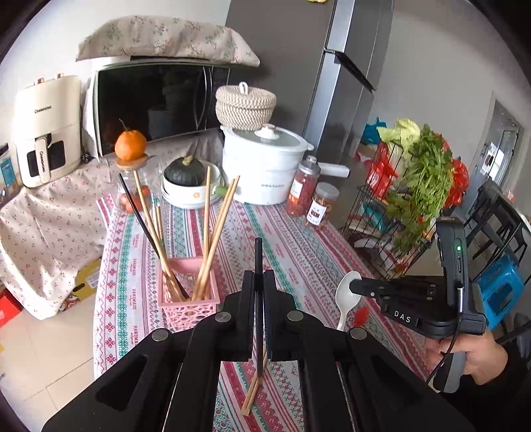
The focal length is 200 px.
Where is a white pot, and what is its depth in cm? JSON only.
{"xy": [266, 156], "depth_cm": 46.3}
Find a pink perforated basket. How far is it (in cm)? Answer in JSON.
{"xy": [183, 315], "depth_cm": 24.1}
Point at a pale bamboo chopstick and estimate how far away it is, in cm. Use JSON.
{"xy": [172, 284], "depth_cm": 25.8}
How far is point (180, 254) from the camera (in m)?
0.39
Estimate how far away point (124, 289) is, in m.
0.30
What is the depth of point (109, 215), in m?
0.51
